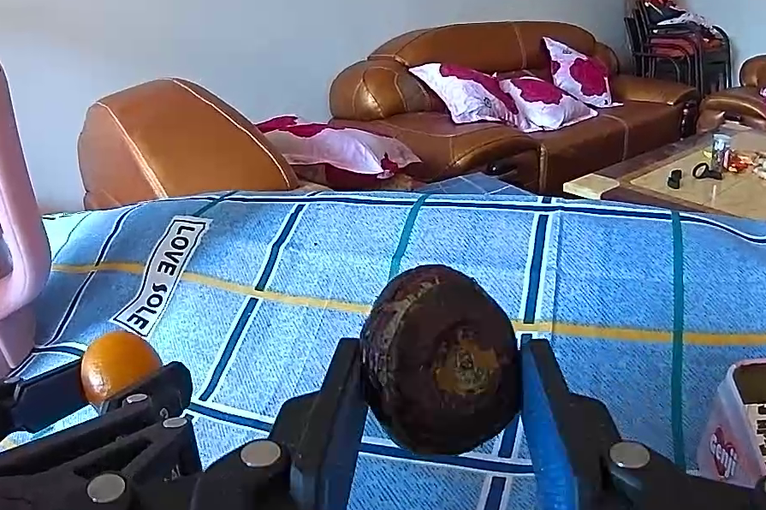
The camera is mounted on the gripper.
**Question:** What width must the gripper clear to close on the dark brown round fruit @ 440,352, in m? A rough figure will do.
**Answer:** Maybe 0.03 metres.

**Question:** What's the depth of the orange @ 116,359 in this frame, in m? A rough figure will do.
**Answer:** That's 0.16 metres.

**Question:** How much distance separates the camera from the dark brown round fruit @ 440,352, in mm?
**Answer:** I'd say 106 millimetres.

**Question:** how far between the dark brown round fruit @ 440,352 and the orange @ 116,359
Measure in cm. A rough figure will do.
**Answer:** Estimated: 13 centimetres.

